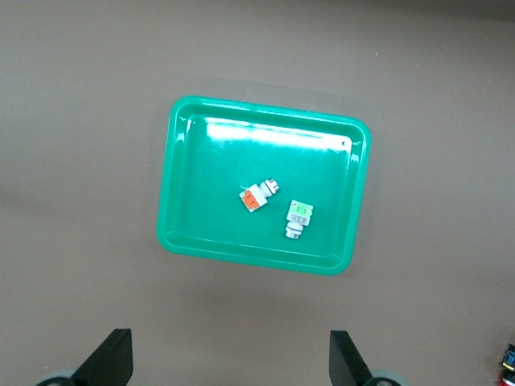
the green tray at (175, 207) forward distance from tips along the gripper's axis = 420 mm
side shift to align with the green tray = 124 mm to the left
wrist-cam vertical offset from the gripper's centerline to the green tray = 31 mm up
